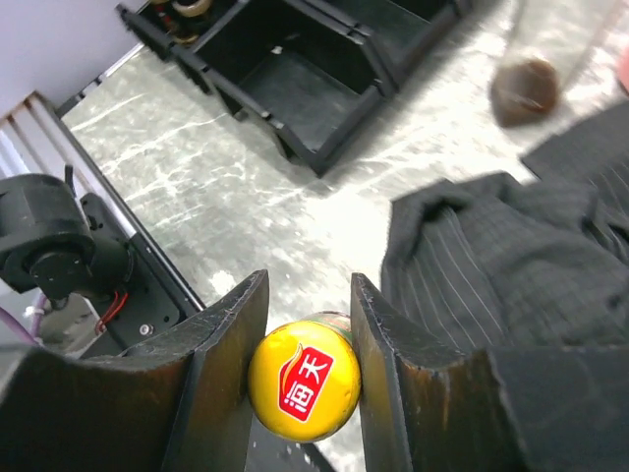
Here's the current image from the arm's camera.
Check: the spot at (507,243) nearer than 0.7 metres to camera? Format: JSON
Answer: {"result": true}
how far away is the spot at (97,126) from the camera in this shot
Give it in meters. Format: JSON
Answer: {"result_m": 0.491}
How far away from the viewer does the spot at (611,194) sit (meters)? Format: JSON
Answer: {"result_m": 0.337}
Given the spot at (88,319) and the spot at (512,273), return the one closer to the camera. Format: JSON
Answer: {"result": "spot at (512,273)"}
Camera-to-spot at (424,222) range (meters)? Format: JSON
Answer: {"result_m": 0.332}
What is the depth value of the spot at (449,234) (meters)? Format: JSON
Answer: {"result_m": 0.312}
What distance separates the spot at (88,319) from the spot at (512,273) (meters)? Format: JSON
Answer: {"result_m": 0.413}
